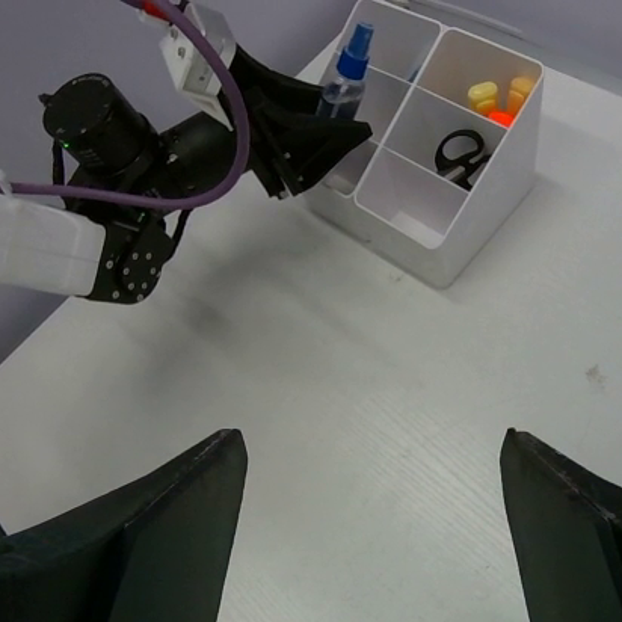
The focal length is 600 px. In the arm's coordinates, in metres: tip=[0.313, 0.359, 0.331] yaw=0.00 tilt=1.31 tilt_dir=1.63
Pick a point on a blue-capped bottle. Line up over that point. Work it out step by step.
Blue-capped bottle: pixel (341, 94)
Going straight down, the gripper lands at: (472, 577)
Error right in the image ~ -0.067 m
Error up in the image ~ 0.351 m
Image right, in the arm's axes = (cos(yaw), sin(yaw)) = (cos(0.00), sin(0.00)) = (1.000, 0.000)
Image up, in the arm's axes = (-sin(yaw), cos(yaw)) = (0.000, 1.000)
Move = error right * image right + error up * image up = -0.067 * (1.000, 0.000) + 0.351 * (0.000, 1.000) = (-0.067, 0.351) m
Target = tip + move = (0.313, 0.359) + (-0.067, 0.351) = (0.246, 0.710) m
Distance to move = sqrt((-0.067)**2 + 0.351**2) = 0.357 m
Lined up before moving (within 0.02 m)? 0.357 >= 0.02, so no
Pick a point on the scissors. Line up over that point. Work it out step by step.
Scissors: pixel (462, 166)
Going straight down, the gripper lands at: (472, 577)
Error right in the image ~ 0.021 m
Error up in the image ~ 0.320 m
Image right, in the arm's axes = (cos(yaw), sin(yaw)) = (cos(0.00), sin(0.00)) = (1.000, 0.000)
Image up, in the arm's axes = (-sin(yaw), cos(yaw)) = (0.000, 1.000)
Move = error right * image right + error up * image up = 0.021 * (1.000, 0.000) + 0.320 * (0.000, 1.000) = (0.021, 0.320) m
Target = tip + move = (0.313, 0.359) + (0.021, 0.320) = (0.334, 0.679) m
Distance to move = sqrt(0.021**2 + 0.320**2) = 0.321 m
Lined up before moving (within 0.02 m)? 0.321 >= 0.02, so no
